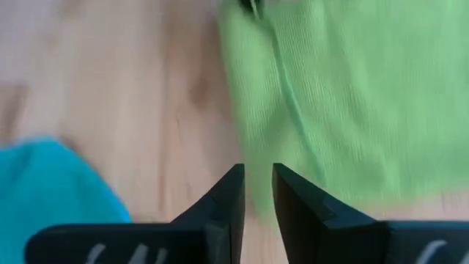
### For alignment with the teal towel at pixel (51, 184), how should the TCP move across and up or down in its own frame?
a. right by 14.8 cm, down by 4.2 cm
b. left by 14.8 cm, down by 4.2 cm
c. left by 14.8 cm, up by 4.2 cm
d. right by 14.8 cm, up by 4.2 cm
b. left by 14.8 cm, down by 4.2 cm

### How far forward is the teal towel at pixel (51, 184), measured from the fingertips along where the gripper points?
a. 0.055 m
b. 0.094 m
a. 0.055 m

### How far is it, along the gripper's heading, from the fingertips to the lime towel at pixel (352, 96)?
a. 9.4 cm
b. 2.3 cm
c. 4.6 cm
a. 9.4 cm

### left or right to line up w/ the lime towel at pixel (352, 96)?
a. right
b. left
a. right

